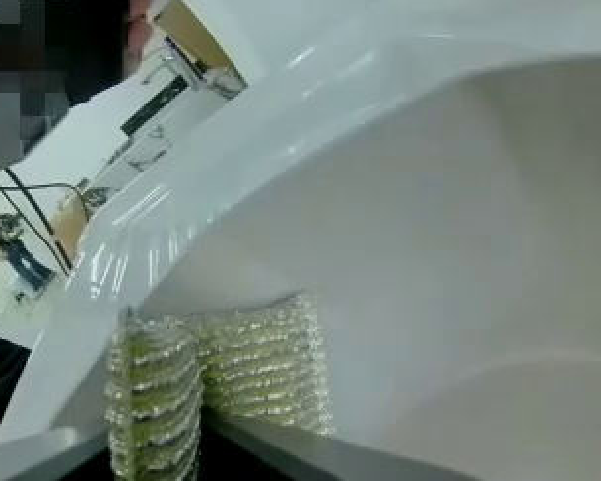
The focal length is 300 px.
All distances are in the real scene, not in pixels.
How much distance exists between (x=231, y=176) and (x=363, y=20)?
21.1 centimetres

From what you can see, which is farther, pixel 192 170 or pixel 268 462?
pixel 192 170

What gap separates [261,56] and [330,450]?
14.14 inches

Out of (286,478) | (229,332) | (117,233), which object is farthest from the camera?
(117,233)

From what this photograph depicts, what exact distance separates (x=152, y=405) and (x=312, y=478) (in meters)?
0.045

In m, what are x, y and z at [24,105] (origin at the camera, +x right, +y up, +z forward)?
(-0.132, 0.077, 0.101)

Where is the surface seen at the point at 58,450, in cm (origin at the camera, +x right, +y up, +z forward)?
(-5.9, -5.8, 4.9)

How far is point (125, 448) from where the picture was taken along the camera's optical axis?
0.187 ft

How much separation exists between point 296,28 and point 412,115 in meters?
0.273

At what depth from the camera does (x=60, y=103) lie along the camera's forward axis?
12.8 cm

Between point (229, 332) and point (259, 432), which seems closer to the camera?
point (259, 432)

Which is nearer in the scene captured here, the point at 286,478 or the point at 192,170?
the point at 286,478

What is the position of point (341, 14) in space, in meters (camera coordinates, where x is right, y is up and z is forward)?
(0.065, 0.251, 0.315)

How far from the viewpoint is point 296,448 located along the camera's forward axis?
75 millimetres

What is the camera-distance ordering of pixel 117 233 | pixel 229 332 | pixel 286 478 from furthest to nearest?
pixel 117 233, pixel 229 332, pixel 286 478

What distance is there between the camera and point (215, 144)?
270mm

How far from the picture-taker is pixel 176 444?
0.065 meters

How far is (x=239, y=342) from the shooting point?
0.336 feet

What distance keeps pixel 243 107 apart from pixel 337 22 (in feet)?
0.521

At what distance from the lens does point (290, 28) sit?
30.7 cm

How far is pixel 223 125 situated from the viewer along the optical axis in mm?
277

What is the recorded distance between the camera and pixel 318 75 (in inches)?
10.70

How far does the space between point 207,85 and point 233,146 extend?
0.401 m
